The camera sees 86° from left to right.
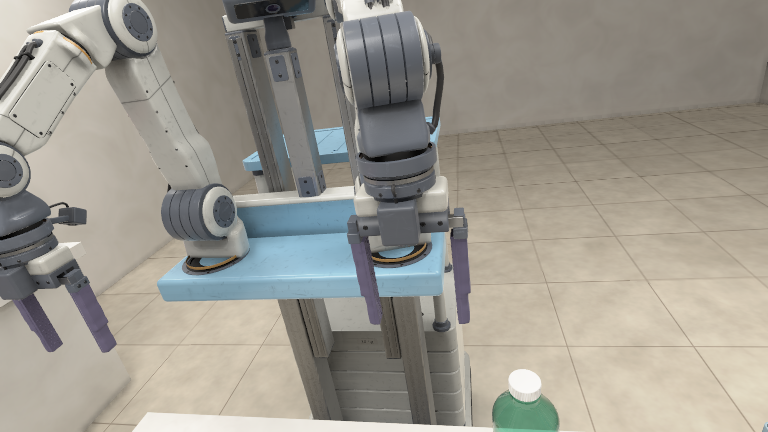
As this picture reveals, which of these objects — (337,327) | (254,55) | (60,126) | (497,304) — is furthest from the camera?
(60,126)

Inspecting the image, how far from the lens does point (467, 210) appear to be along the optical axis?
3305 mm

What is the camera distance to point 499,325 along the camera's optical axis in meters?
2.030

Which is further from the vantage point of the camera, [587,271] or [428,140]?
[587,271]

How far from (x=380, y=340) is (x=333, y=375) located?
0.223 m

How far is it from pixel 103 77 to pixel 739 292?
13.805 ft

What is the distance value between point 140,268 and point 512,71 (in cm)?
459.4

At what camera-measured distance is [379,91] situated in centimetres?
30.7

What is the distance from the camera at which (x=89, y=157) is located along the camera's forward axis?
2.912m

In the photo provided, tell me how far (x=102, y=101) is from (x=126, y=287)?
1386 mm

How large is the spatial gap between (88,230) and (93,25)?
112.89 inches

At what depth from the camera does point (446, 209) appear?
0.356m

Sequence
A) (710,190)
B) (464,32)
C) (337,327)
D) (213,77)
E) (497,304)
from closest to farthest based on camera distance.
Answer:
1. (337,327)
2. (497,304)
3. (710,190)
4. (213,77)
5. (464,32)

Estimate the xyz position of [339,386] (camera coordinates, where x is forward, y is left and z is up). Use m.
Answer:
(1.305, 0.141, -0.542)

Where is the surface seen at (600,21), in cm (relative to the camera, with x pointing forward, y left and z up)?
(477.6, -251.7, 226.1)

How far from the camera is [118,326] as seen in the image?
8.270 feet

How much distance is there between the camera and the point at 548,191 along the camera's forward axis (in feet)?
11.189

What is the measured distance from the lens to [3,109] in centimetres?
46.3

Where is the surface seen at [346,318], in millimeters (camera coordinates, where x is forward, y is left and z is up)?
(1256, 115, -313)

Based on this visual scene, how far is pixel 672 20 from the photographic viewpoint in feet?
15.278

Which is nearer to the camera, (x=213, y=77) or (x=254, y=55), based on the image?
(x=254, y=55)

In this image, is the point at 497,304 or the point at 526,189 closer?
the point at 497,304

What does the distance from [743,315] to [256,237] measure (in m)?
2.165
